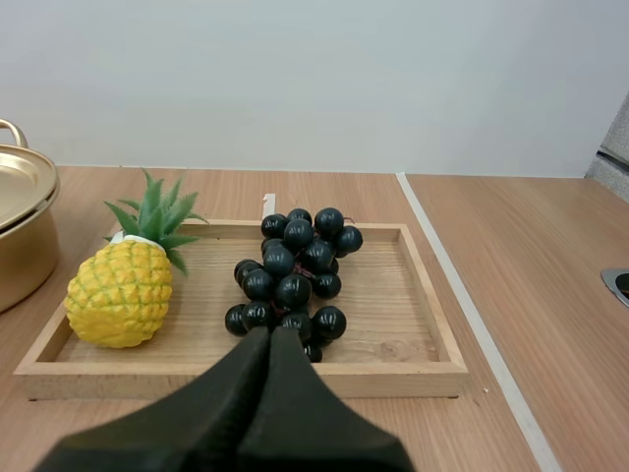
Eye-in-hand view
**Question:** Tell me if the pineapple at pixel (121, 291) is nearer to the camera than 40 centimetres. Answer yes or no.
**Answer:** Yes

**Question:** Which one's nearer, the spot at (443, 352) or the spot at (557, 184)? Reply in plain English.
**Answer:** Should be the spot at (443, 352).

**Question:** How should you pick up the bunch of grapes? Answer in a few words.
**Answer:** Gently, without squeezing hard.

**Question:** I want the depth gap: how far behind the tray at pixel (197, 339) is the spot at (542, 114)? Reply in plain English.
**Answer:** 20.5 centimetres behind.

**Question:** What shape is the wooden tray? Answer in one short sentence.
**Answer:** The wooden tray is rectangular.

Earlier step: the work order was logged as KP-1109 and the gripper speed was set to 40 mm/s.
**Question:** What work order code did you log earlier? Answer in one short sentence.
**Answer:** The work order code I logged was KP-1109.

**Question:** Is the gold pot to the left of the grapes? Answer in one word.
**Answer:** Yes

**Question:** depth from camera for the spot at (417, 402)
Reply in plain English.
**Answer:** The spot at (417, 402) sits about 23.4 centimetres away.

